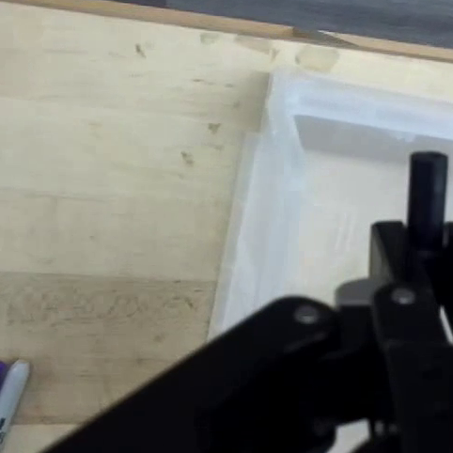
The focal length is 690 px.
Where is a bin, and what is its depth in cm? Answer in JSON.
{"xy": [347, 184], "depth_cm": 38.6}
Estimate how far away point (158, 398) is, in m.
0.10
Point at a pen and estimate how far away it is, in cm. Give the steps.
Pixel: (428, 184)
Opposite edges: (424, 255), (429, 151)
Apparent size = sqrt((429 - 424)^2 + (255 - 151)^2) = 104 px
True size: about 2.6 cm
Depth = focal length * true size / apparent size = 690 * 2.6 / 104 = 17.2 cm
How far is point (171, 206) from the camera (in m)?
0.37
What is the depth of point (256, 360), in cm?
10.7
